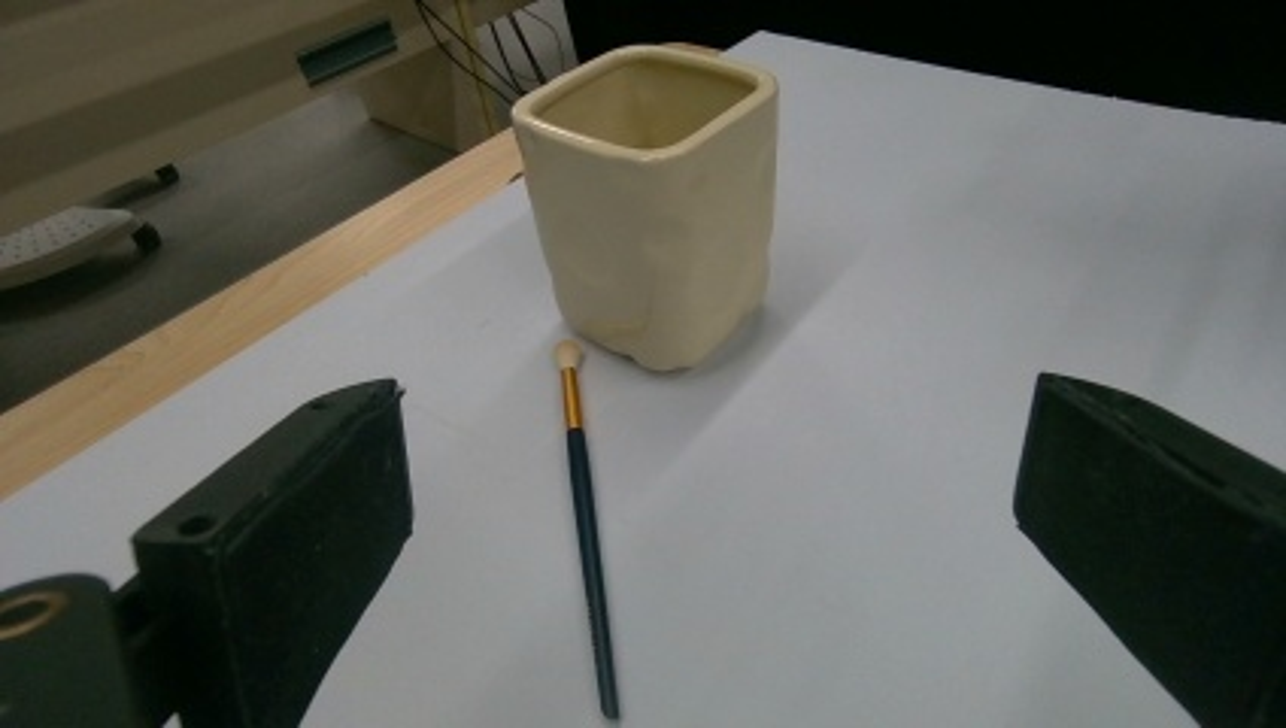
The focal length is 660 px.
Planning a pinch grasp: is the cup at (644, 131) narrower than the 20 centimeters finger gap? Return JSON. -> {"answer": true}
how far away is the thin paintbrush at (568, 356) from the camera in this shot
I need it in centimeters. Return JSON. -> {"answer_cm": 30.0}
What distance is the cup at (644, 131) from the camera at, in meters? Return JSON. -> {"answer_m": 0.299}
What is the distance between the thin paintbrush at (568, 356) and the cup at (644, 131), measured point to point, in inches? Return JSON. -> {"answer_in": 4.2}
